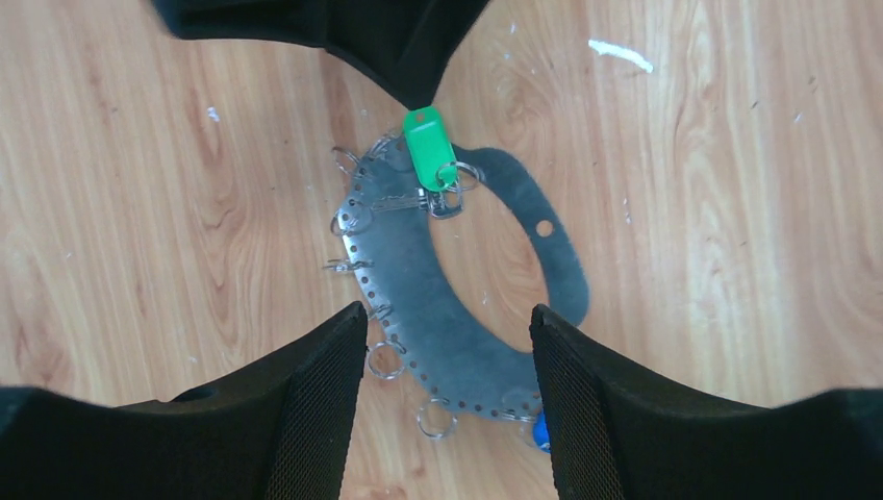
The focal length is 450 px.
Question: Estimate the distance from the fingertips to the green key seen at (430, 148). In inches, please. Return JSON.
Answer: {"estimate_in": 4.8}

